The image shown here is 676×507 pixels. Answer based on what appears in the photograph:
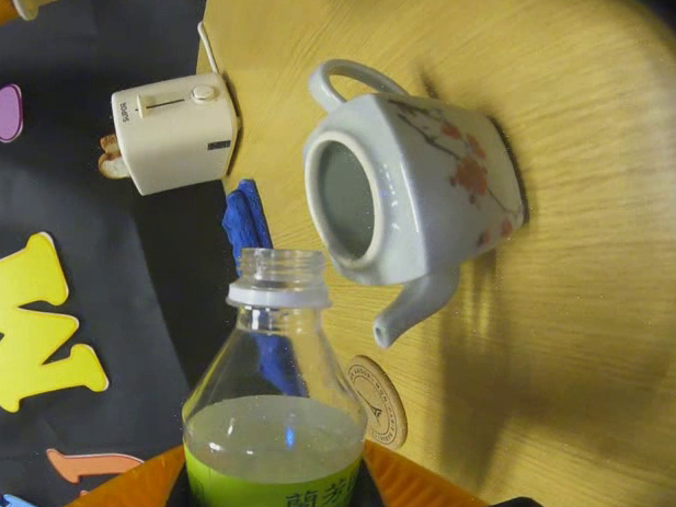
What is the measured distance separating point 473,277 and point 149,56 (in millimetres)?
729

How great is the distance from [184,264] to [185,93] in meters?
0.313

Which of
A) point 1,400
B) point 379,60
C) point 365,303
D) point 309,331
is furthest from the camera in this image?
point 1,400

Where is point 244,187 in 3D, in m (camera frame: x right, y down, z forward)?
(-0.109, -0.092, 0.406)

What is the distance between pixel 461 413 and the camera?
16.9 centimetres

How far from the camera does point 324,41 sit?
194 mm

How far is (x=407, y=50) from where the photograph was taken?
0.463 feet

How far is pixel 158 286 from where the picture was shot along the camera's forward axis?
1.666 ft

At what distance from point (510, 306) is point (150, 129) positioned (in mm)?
379

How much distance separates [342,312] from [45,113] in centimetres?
65.2

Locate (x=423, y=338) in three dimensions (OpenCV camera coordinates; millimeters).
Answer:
(52, 55, 196)

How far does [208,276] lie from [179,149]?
0.264 m

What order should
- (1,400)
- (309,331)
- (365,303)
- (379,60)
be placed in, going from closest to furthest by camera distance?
(309,331) → (379,60) → (365,303) → (1,400)

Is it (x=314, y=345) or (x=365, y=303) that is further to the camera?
(x=365, y=303)

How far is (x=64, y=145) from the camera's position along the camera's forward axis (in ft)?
1.470

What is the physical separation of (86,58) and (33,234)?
42.4cm

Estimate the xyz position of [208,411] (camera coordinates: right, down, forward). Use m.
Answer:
(-0.036, 0.051, 0.085)

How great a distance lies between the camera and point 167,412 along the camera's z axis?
50.0 centimetres

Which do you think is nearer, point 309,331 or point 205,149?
point 309,331

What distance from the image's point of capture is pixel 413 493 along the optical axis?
84 mm

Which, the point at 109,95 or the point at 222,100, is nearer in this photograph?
the point at 222,100

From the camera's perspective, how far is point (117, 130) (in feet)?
1.019

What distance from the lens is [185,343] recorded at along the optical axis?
0.521 metres
